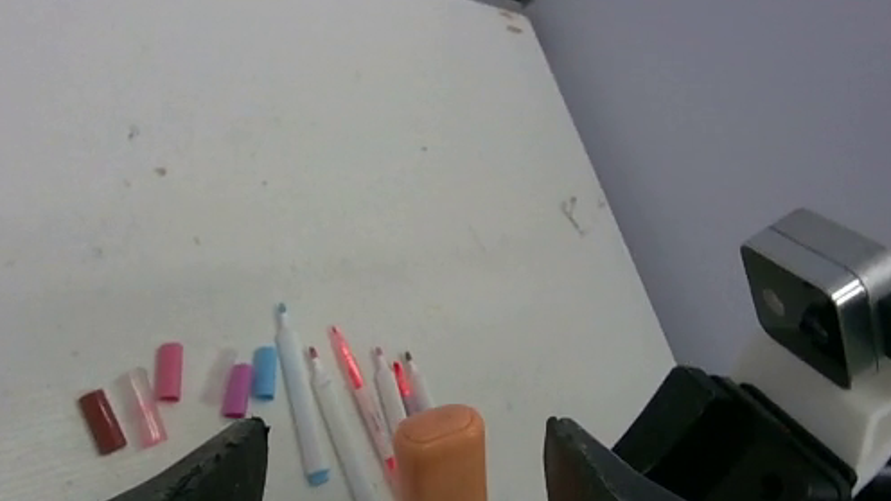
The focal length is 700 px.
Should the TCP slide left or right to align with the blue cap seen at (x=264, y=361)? left
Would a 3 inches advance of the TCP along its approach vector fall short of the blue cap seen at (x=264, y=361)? yes
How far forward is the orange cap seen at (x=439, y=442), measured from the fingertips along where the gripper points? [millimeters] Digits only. 7
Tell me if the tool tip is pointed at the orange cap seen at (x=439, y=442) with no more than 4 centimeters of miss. yes
